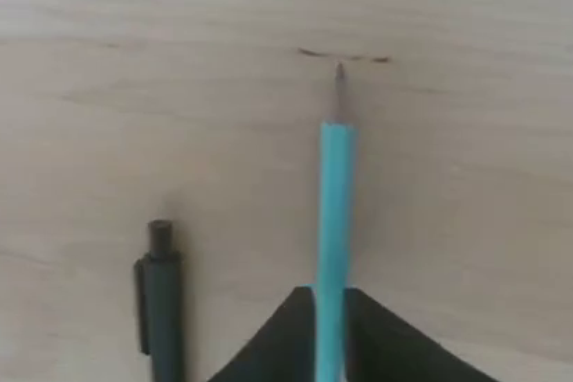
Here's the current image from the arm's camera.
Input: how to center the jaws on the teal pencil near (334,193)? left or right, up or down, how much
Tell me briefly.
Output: About 0.001 m left and 0.026 m up.
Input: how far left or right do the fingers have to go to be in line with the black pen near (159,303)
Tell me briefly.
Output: 0.047 m left, roughly.
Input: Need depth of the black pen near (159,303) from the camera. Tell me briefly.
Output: Approximately 0.122 m.
